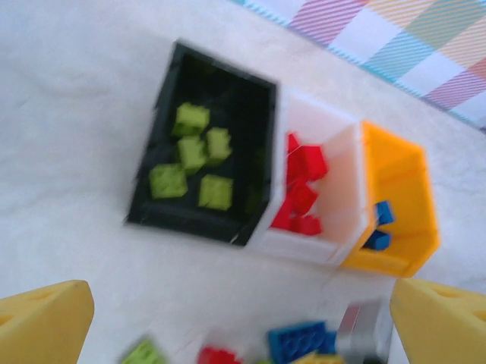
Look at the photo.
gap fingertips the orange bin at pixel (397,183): 41.5 centimeters
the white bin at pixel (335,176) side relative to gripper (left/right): right
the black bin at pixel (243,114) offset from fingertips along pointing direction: 30.9 centimeters
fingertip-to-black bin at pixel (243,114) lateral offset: right 0.6 centimeters
